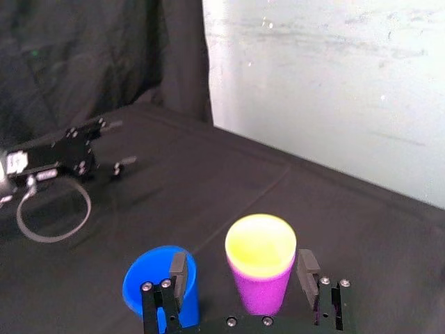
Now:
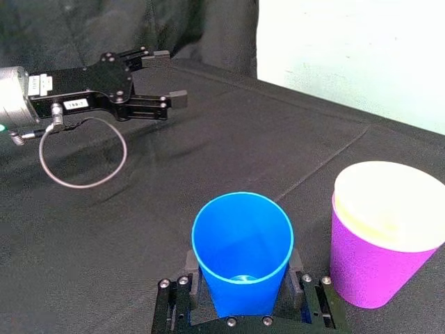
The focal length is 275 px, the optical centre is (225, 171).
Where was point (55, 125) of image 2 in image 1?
[30, 195]
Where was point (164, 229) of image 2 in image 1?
[122, 268]
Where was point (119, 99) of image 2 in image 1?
[81, 171]
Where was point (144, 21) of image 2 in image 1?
[107, 75]
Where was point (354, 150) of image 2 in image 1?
[274, 190]
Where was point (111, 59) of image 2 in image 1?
[74, 134]
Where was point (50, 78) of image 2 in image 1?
[25, 155]
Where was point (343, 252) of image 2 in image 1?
[235, 280]
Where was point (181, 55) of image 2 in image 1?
[143, 98]
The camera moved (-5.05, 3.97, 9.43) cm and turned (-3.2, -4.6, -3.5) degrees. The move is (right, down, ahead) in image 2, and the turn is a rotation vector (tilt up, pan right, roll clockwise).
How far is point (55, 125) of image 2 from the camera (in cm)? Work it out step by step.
Match in image 1: (30, 195)
Lens distortion: small
With the camera's turn undone = (30, 195) rotated by (3.2, 4.6, 3.5) degrees = (61, 168)
Parallax in y = 168 - 125 = 43 px
Pixels from centre = 168 - 171 = -3 px
Depth = (focal length * move down - pixels from centre * move ahead) / parallax = (275 * 3.97 - (-3) * 9.43) / 43 = (1091.75 - (-28.29)) / 43 = 1120.04 / 43 = 26.0 cm
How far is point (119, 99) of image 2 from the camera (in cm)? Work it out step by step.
Match in image 1: (81, 171)
Lens distortion: small
With the camera's turn undone = (81, 171) rotated by (3.2, 4.6, 3.5) degrees = (108, 148)
Parallax in y = 148 - 99 = 49 px
Pixels from centre = 148 - 171 = -23 px
Depth = (focal length * move down - pixels from centre * move ahead) / parallax = (275 * 3.97 - (-23) * 9.43) / 49 = (1091.75 - (-216.89)) / 49 = 1308.64 / 49 = 26.7 cm
